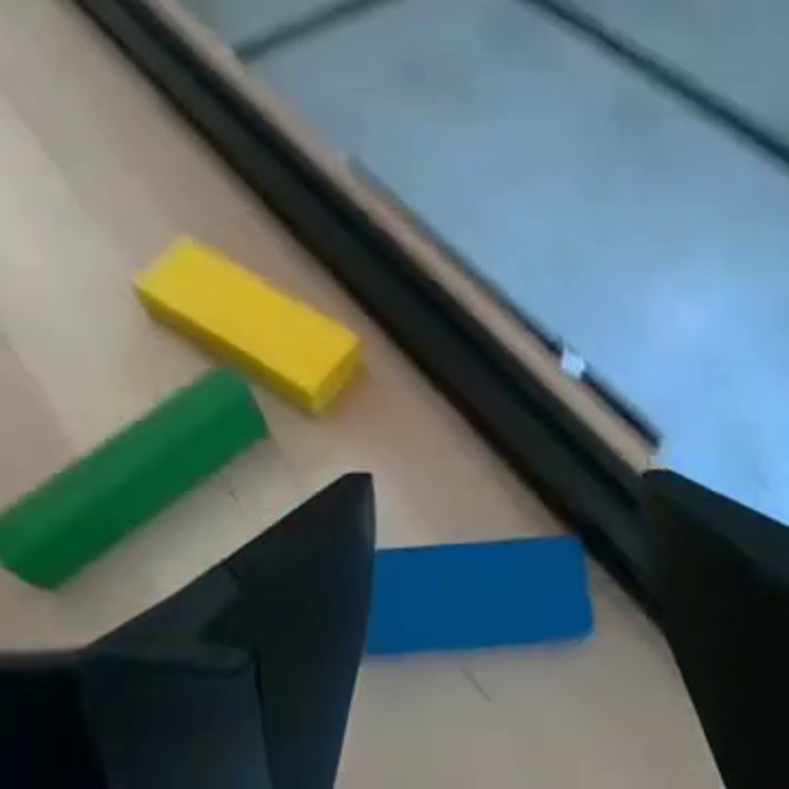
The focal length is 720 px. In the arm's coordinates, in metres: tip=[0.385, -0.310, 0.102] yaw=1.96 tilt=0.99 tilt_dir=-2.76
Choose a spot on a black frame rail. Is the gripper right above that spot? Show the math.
Black frame rail: pixel (461, 349)
Spot straight below the gripper: (482, 688)
Offset right in the image ≈ -0.004 m
Offset up in the image ≈ 0.097 m
Image right, in the arm's axes = (cos(yaw), sin(yaw)) = (cos(1.96), sin(1.96)) = (-0.379, 0.925)
Image up, in the arm's axes = (-sin(yaw), cos(yaw)) = (-0.925, -0.379)
Move = offset right × image right + offset up × image up = -0.004 × (-0.379, 0.925) + 0.097 × (-0.925, -0.379) = (-0.088, -0.040) m
Target = tip + move = (0.385, -0.310) + (-0.088, -0.040) = (0.297, -0.350) m
Distance to move = √((-0.088)² + (-0.040)²) = 0.097 m
Lined up (within 0.02 m)? 0.097 ≥ 0.02, so no
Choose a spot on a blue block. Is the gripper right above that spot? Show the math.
Blue block: pixel (472, 597)
Spot straight below the gripper: (482, 688)
Offset right in the image ≈ -0.002 m
Offset up in the image ≈ 0.018 m
Image right, in the arm's axes = (cos(yaw), sin(yaw)) = (cos(1.96), sin(1.96)) = (-0.379, 0.925)
Image up, in the arm's axes = (-sin(yaw), cos(yaw)) = (-0.925, -0.379)
Move = offset right × image right + offset up × image up = -0.002 × (-0.379, 0.925) + 0.018 × (-0.925, -0.379) = (-0.016, -0.009) m
Target = tip + move = (0.385, -0.310) + (-0.016, -0.009) = (0.369, -0.319) m
Distance to move = √((-0.016)² + (-0.009)²) = 0.018 m
Lined up (within 0.02 m)? 0.018 < 0.02, so yes
